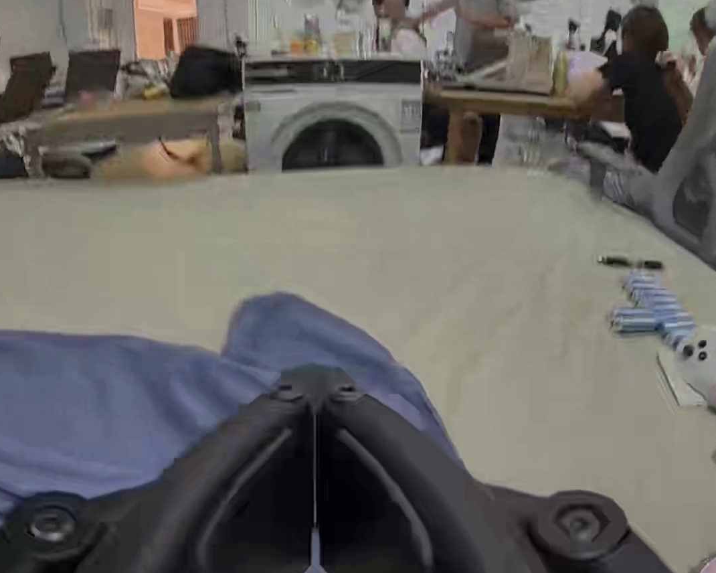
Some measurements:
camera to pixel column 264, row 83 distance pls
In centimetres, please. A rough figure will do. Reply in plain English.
Relative to the camera, pixel column 264, row 83 sits at a depth of 103 centimetres.

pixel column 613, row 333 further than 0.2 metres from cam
yep

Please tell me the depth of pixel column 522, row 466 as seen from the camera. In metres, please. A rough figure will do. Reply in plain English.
Seen from the camera, pixel column 522, row 466 lies at a depth of 0.27 metres.

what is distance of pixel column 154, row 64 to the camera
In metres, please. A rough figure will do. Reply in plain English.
Measured from the camera, pixel column 154, row 64 is 1.08 metres away.

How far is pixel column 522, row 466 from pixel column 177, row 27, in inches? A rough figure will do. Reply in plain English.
A string stretched from pixel column 522, row 466 to pixel column 177, row 27 would measure 260 inches.

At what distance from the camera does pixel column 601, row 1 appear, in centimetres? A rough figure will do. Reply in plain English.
Looking through the camera, pixel column 601, row 1 is about 399 centimetres away.

